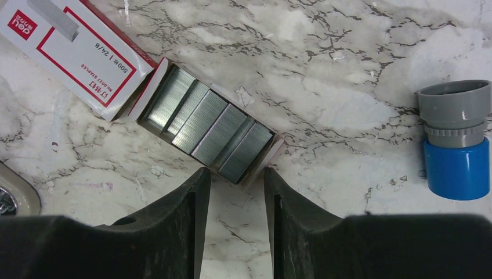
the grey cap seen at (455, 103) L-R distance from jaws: 10 cm right
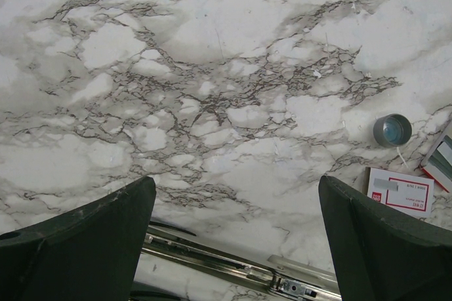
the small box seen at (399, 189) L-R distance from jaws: 15 cm right
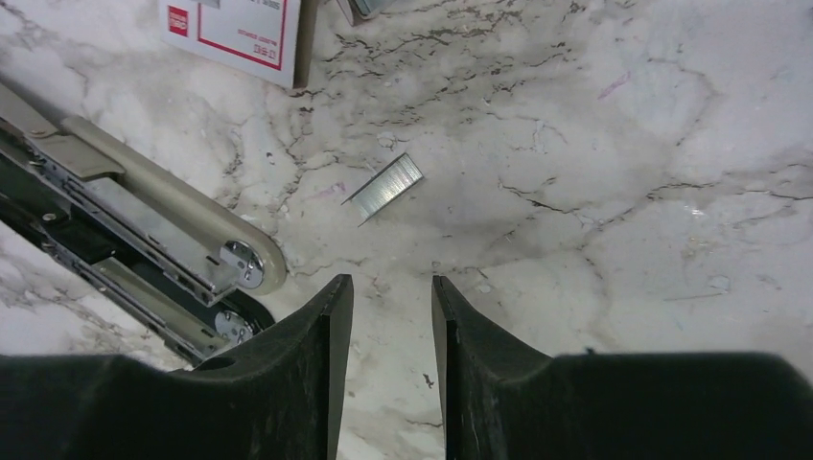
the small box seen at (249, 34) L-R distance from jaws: 6 cm left
